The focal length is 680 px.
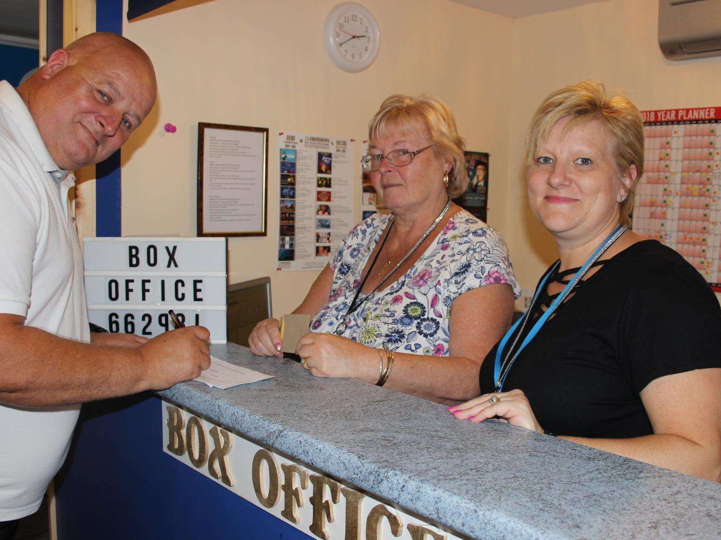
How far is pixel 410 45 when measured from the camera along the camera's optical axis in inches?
142

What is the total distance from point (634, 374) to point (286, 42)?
2.42 metres

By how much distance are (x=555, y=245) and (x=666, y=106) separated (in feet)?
3.14

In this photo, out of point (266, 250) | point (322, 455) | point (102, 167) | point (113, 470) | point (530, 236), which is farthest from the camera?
point (530, 236)

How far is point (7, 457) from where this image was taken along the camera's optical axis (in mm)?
1324

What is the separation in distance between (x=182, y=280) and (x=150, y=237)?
0.15 metres

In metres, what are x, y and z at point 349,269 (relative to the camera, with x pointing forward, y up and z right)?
(2.23, 0.00, -0.04)

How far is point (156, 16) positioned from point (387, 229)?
51.8 inches

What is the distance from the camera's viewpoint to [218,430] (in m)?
1.41

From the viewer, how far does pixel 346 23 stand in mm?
3324

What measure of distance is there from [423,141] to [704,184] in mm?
2005

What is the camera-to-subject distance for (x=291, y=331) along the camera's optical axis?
1.61 meters

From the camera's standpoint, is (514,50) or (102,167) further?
(514,50)

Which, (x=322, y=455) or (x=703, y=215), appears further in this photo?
(x=703, y=215)

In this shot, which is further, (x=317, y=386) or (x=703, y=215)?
(x=703, y=215)

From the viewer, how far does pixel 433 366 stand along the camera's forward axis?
1.60 m

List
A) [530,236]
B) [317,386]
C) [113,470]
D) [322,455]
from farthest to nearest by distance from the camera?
1. [530,236]
2. [113,470]
3. [317,386]
4. [322,455]

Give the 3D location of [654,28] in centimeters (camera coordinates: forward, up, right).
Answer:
(352, 123, 150)

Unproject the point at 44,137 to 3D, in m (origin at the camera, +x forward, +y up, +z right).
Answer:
(1.39, 0.27, -0.64)

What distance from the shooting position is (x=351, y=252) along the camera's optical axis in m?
2.25

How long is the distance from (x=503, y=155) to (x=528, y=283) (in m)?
0.80

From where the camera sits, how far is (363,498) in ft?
3.49

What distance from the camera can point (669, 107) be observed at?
351 centimetres
